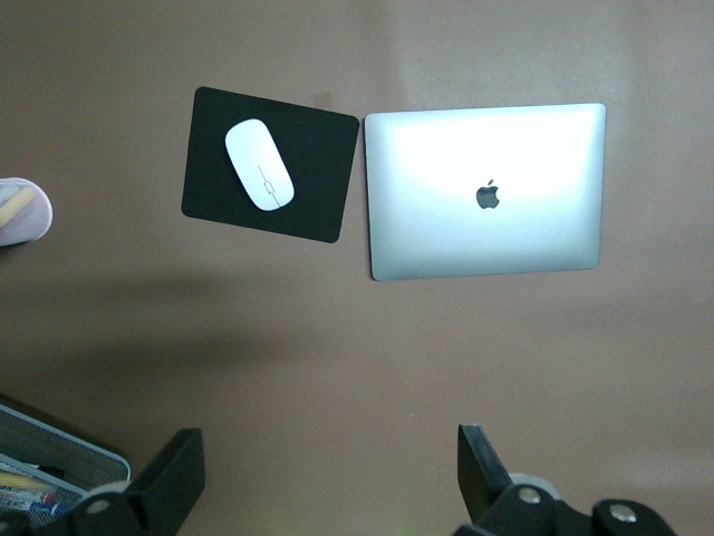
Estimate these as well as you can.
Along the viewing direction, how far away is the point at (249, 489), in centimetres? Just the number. 63.2
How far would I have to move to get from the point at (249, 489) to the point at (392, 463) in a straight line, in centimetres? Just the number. 21.3
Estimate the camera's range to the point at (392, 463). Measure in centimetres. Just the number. 62.8
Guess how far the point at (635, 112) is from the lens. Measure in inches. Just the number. 21.4
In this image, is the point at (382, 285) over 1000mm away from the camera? nope
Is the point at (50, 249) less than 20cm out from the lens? nope
